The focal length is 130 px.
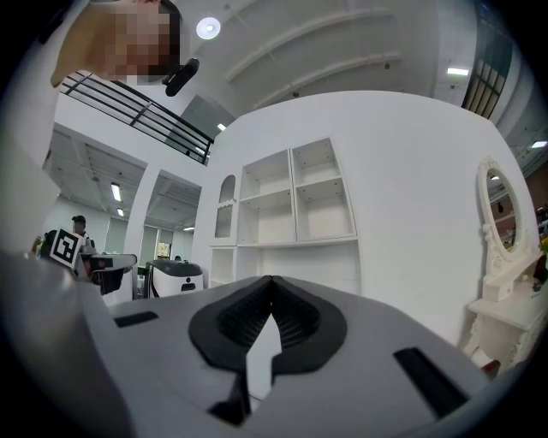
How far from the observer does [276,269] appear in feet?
3.089

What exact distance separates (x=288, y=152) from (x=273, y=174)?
0.311 m

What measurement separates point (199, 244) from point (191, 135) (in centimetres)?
224.5

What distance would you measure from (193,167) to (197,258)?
160.6 centimetres

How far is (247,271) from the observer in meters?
0.856

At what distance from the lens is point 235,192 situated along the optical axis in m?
0.945

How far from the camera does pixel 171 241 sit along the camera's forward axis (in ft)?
19.955

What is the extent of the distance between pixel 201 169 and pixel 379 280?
2806mm

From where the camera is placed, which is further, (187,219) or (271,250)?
(187,219)

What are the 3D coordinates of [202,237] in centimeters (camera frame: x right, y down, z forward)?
(-98.7, 31.6, 164.8)

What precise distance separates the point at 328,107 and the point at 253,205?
126.3 cm

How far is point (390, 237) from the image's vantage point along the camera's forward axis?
0.572 meters

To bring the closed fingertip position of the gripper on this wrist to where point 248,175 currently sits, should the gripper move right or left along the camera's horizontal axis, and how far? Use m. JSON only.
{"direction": "left", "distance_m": 0.203}

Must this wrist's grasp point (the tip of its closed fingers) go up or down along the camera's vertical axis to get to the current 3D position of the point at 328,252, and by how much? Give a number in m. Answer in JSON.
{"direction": "down", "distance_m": 0.195}

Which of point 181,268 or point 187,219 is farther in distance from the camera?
point 187,219

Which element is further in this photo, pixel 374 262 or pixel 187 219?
pixel 187 219

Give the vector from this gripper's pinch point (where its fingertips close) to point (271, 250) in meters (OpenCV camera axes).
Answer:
(-0.013, 0.234, 0.909)

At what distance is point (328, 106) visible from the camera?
1.047 meters

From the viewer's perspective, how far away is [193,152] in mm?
2324

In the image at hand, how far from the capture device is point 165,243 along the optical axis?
5811 millimetres

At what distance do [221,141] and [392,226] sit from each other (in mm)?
2823

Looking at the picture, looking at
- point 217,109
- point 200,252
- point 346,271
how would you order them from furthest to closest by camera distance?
point 217,109, point 200,252, point 346,271

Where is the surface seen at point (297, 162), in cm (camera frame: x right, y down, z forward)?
(17.0, -36.7, 87.0)

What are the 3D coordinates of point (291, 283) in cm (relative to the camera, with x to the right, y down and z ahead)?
(1.4, 5.3, 9.1)

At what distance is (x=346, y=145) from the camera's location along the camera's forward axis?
2.772 feet

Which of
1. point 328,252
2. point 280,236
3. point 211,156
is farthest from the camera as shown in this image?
point 211,156

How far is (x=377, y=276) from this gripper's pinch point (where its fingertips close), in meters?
0.719
